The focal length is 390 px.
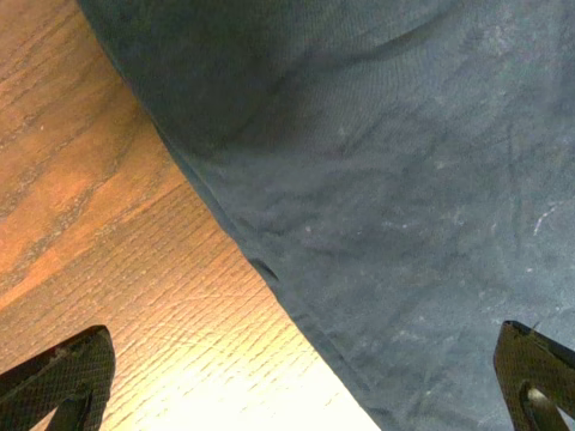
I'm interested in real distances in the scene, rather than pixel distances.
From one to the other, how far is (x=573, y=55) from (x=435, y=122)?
9.1 cm

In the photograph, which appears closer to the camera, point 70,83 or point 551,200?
point 70,83

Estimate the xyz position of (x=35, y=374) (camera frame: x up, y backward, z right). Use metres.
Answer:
(-0.029, -0.072, -0.046)

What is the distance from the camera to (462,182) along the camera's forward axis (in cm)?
21.0

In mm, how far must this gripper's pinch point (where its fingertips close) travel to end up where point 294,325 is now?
116

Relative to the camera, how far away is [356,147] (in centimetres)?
20.4

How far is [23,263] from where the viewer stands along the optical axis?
0.628 feet

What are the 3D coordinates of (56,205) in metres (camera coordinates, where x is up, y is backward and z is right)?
(0.005, -0.193, -0.112)

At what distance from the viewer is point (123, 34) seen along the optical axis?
19.2 cm

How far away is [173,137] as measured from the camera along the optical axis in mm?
195

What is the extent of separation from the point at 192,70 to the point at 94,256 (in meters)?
0.105

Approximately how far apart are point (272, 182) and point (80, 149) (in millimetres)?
96

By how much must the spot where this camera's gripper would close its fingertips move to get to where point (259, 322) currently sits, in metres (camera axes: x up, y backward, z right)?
(-0.022, -0.111, -0.018)

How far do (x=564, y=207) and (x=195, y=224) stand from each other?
20.6 centimetres

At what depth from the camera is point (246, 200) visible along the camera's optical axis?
7.87 inches

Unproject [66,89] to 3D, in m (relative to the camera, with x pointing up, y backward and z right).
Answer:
(0.062, -0.192, -0.108)

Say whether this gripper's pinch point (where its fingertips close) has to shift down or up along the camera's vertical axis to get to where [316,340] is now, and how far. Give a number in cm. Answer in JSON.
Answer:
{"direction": "down", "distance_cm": 3.3}

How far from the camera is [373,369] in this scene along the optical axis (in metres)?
0.212

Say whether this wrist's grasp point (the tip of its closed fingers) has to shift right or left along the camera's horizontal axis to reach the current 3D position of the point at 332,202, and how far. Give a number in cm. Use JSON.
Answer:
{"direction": "right", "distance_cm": 2.1}

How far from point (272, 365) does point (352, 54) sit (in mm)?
170

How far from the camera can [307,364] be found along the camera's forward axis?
0.210 m

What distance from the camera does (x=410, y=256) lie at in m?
0.209

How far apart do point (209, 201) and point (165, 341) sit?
75 millimetres
